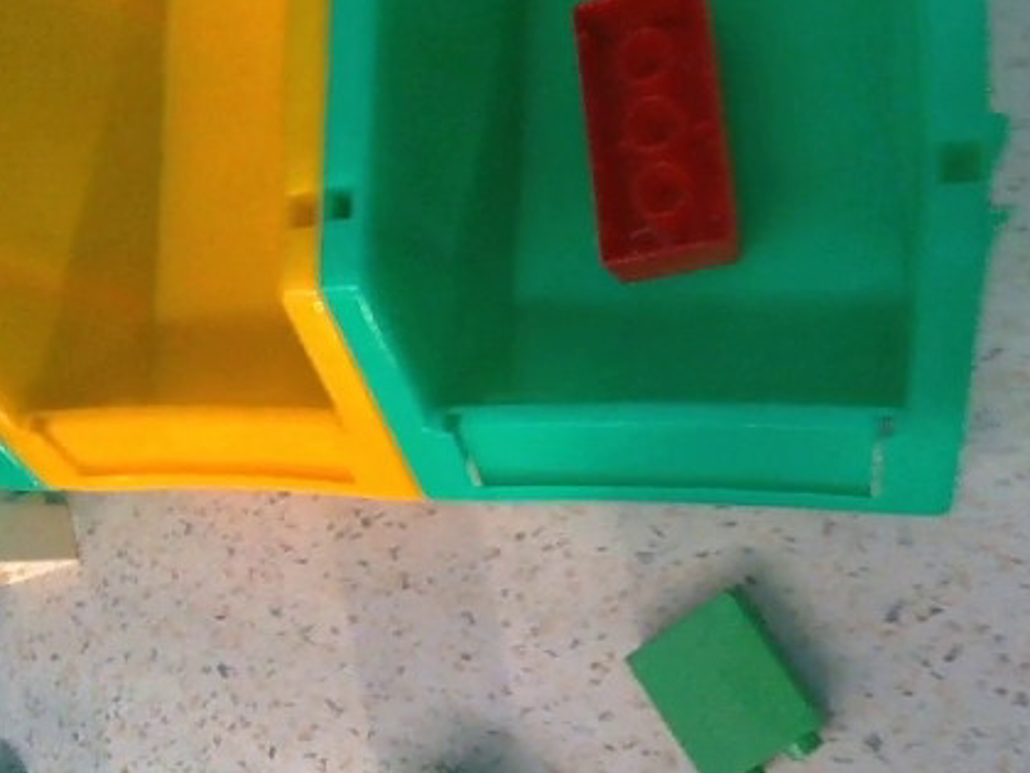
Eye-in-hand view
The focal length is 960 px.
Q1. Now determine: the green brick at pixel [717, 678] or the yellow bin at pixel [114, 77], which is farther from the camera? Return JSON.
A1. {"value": "yellow bin"}

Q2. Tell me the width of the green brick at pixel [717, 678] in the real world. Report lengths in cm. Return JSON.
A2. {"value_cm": 3.2}

